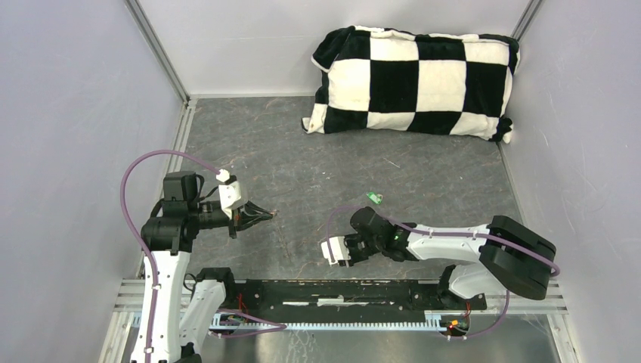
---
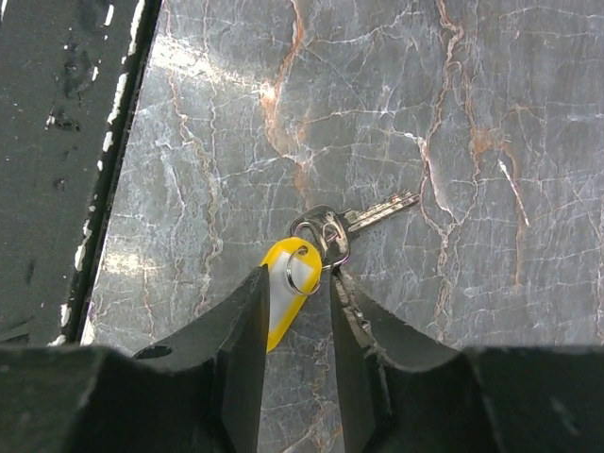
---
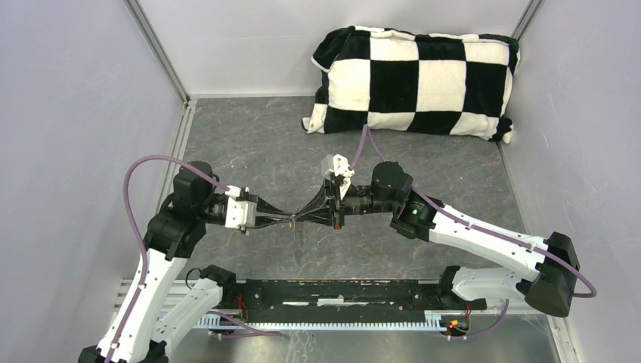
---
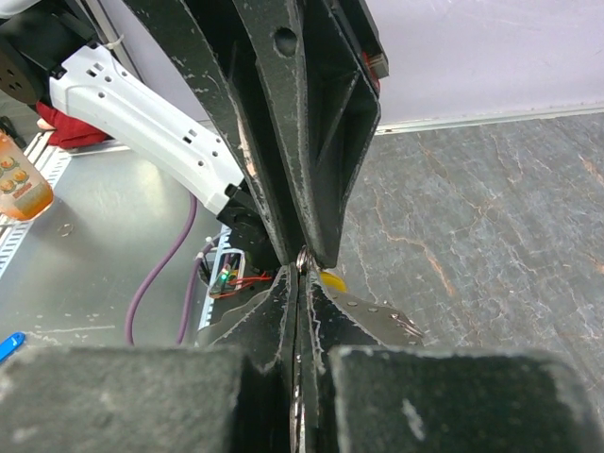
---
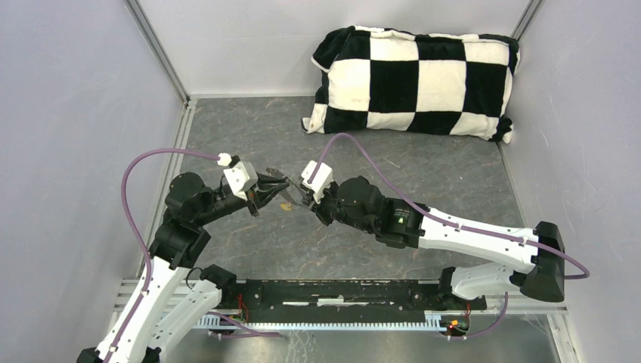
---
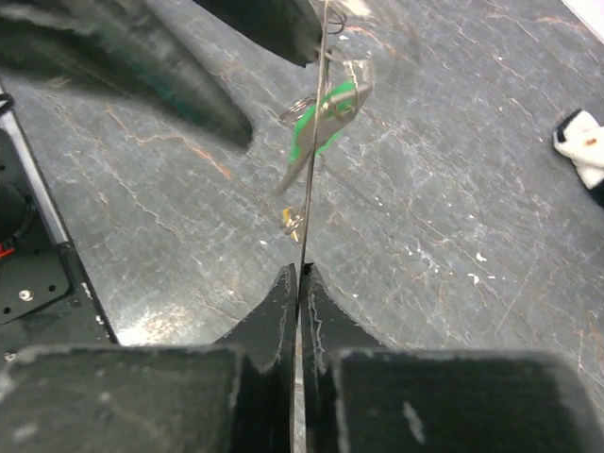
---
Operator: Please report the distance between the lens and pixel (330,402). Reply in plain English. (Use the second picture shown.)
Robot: Its depth is about 16.9 centimetres.
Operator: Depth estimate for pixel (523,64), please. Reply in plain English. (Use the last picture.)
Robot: Around 52.2 centimetres.
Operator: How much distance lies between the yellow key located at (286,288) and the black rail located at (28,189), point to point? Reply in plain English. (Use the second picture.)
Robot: My estimate is 9.3 centimetres.
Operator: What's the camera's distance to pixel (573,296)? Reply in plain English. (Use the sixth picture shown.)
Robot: Estimated at 41.9 centimetres.
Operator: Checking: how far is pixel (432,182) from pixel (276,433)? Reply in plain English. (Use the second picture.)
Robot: roughly 12.1 centimetres
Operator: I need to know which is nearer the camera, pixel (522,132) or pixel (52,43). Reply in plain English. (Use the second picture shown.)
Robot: Pixel (52,43) sits closer.
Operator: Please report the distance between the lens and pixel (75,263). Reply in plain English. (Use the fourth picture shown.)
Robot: Depth: 59.1 centimetres.
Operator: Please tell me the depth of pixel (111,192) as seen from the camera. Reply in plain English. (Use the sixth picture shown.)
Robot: Depth: 41.6 centimetres.
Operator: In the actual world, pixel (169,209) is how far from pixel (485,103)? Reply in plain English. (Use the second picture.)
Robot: 13.6 centimetres or so.
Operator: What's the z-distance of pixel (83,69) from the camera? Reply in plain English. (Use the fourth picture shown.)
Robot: 37.6 centimetres from the camera.
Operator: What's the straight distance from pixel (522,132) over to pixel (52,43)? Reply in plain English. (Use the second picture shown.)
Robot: 18.4 centimetres
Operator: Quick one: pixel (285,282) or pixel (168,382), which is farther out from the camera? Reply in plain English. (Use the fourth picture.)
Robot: Pixel (285,282) is deeper.
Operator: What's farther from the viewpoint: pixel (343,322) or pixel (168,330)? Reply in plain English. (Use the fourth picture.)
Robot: Pixel (168,330) sits farther back.
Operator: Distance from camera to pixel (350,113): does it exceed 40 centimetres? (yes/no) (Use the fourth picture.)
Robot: No.
